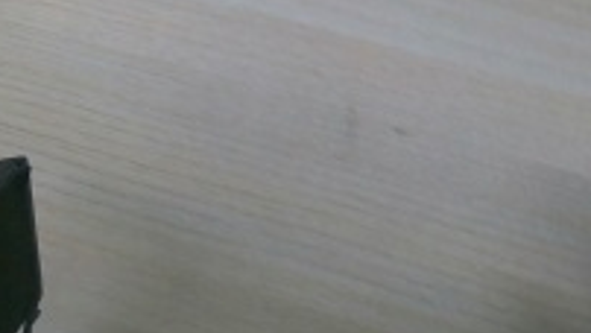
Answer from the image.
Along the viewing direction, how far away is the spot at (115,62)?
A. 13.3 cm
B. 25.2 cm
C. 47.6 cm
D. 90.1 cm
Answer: A
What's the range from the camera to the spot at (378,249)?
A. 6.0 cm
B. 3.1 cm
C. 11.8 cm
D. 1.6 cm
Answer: C
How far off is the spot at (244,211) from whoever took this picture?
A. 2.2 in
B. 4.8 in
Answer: B
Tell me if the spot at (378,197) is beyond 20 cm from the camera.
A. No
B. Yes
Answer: A
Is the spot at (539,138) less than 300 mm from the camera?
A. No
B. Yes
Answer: B
